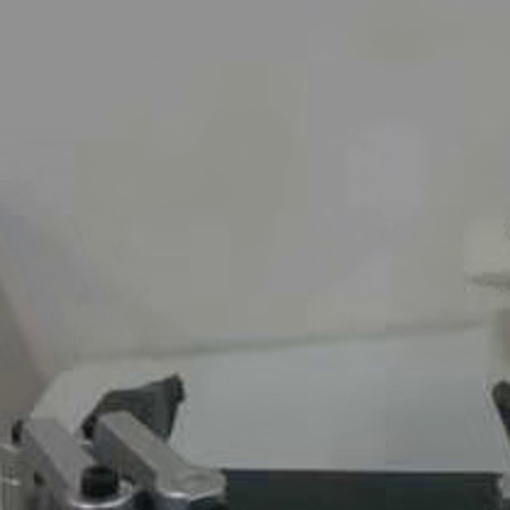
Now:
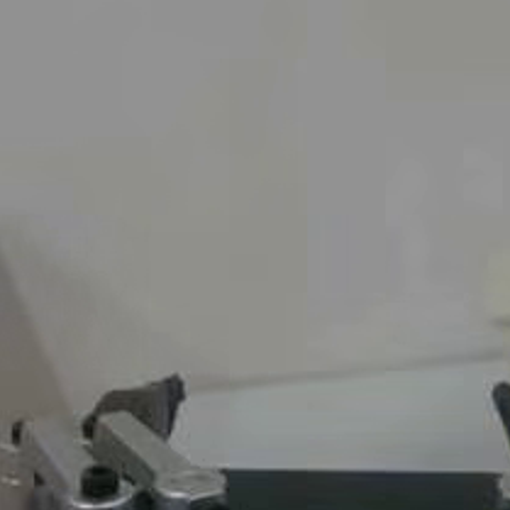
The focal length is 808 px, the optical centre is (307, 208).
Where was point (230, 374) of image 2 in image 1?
[205, 340]
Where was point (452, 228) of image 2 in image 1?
[430, 193]
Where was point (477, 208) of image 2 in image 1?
[455, 174]
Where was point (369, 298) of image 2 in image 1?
[345, 263]
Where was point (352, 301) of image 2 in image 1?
[327, 266]
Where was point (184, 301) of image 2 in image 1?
[156, 263]
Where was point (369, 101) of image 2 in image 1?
[349, 62]
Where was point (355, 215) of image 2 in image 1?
[332, 179]
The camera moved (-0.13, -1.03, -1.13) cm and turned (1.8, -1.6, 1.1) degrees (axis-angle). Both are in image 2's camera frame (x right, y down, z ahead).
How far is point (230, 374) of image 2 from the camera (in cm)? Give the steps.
In image 1: (205, 340)
Lens distortion: small
With the camera's turn undone = (205, 340) rotated by (-1.8, 1.6, -1.1) degrees = (230, 367)
Shift in y = 367 - 374 = -7 px, too small to triangulate
Depth by eye ~ 72.5 cm
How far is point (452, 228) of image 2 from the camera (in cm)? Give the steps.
In image 1: (430, 193)
Lens distortion: small
With the camera's turn undone = (430, 193) rotated by (-1.8, 1.6, -1.1) degrees = (453, 216)
Shift in y = 216 - 228 = -12 px
Pixels from centre = 216 - 208 = 8 px
Depth = (focal length * move down - pixels from centre * move ahead) / shift = (808 * (-1.03) - 8 * (-1.13)) / (-12) = (-832.24 - (-9.04)) / (-12) = -823.2 / (-12) = 68.6 cm
